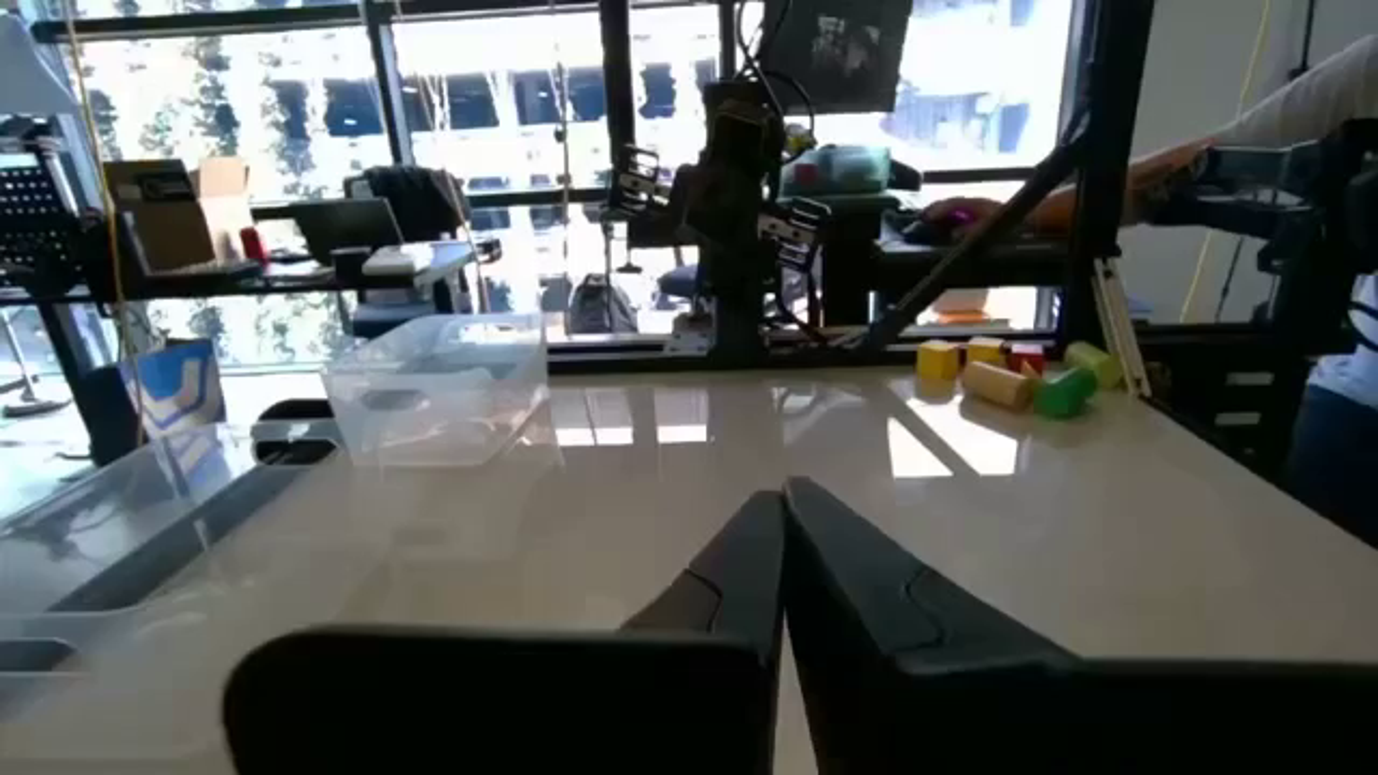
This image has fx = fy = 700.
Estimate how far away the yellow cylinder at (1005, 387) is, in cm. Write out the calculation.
Physical size ≈ 6.7 cm
Endpoints: (963, 372), (1029, 397)
Size in pixels = √((1029 − 963)² + (397 − 372)²) = 71 px
Distance from the camera = focal length × physical size ÷ size in pixels = 700 × 6.7 ÷ 71 = 66.1 cm
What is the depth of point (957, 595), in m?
0.067
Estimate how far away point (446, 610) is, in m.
0.383
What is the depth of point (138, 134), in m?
3.264
